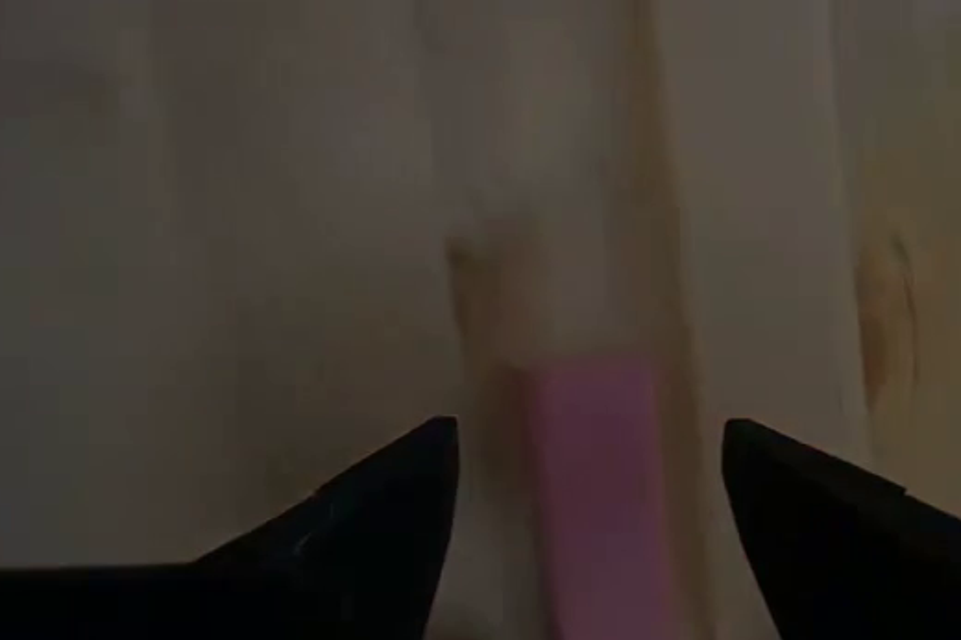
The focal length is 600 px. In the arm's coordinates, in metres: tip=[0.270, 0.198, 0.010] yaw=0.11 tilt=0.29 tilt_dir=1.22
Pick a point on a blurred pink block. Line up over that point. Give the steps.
Blurred pink block: pixel (597, 474)
Spot straight below the gripper: (576, 415)
Gap right in the image: about 0.004 m
Gap up in the image: about -0.011 m
Image right, in the arm's axes = (cos(yaw), sin(yaw)) = (cos(0.11), sin(0.11)) = (0.994, 0.110)
Image up, in the arm's axes = (-sin(yaw), cos(yaw)) = (-0.110, 0.994)
Move = gap right * image right + gap up * image up = 0.004 * (0.994, 0.110) + (-0.011) * (-0.110, 0.994) = (0.005, -0.010) m
Goal = tip + move = (0.270, 0.198) + (0.005, -0.010) = (0.275, 0.188) m
Distance to move = sqrt(0.005^2 + (-0.010)^2) = 0.011 m
Lined up already (within 0.02 m)? 0.011 < 0.02, so yes
